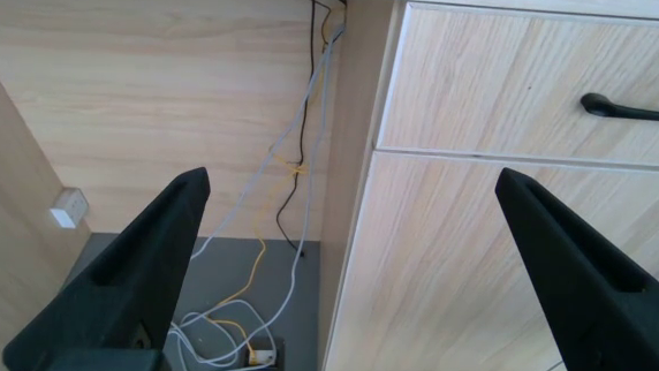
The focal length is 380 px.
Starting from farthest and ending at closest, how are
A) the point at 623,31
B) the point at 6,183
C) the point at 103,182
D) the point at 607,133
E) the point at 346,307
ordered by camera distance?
the point at 103,182 > the point at 6,183 > the point at 346,307 > the point at 607,133 > the point at 623,31

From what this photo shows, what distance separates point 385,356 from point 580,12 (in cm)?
58.8

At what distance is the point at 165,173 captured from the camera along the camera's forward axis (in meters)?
1.07

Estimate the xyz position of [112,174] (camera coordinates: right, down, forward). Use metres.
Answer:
(-0.602, -0.028, 1.080)

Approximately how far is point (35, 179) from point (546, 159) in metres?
1.14

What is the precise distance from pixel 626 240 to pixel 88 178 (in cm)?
120.2

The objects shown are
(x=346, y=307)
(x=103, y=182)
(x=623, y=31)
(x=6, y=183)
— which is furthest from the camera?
(x=103, y=182)

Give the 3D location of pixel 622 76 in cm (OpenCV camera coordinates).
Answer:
(19.5, -7.2, 26.5)

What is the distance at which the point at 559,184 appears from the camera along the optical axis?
34.2cm

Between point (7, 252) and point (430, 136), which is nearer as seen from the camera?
point (430, 136)

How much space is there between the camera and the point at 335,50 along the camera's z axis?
790 mm

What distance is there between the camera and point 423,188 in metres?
0.35

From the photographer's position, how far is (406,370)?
0.71 metres

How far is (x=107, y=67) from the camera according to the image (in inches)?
33.71

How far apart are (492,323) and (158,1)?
81.1 cm

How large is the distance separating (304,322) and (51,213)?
753mm

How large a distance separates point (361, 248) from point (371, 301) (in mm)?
128

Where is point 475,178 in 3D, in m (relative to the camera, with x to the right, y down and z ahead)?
(0.125, -0.005, 0.337)

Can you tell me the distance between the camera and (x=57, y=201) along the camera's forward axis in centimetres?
106.2

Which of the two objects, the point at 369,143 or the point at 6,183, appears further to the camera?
the point at 6,183

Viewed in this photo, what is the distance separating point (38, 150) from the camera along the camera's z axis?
99.7 centimetres

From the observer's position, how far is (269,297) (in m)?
1.14

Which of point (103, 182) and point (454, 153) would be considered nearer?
point (454, 153)
